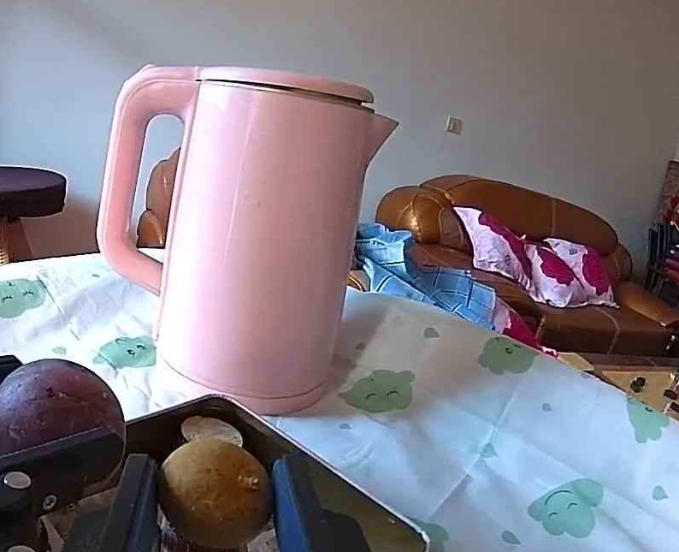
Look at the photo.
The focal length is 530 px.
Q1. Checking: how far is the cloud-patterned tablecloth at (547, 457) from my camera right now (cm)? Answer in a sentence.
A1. The depth of the cloud-patterned tablecloth at (547, 457) is 35.4cm.

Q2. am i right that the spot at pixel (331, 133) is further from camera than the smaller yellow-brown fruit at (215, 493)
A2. Yes

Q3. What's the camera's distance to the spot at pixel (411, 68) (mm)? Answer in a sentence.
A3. Measured from the camera, the spot at pixel (411, 68) is 2680mm away.

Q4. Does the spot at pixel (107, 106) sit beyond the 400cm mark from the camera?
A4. No

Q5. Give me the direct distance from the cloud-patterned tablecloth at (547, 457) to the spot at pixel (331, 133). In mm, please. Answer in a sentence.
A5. The cloud-patterned tablecloth at (547, 457) and the spot at pixel (331, 133) sit about 271mm from each other.

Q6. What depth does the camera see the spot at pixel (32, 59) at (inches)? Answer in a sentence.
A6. Seen from the camera, the spot at pixel (32, 59) lies at a depth of 74.5in.

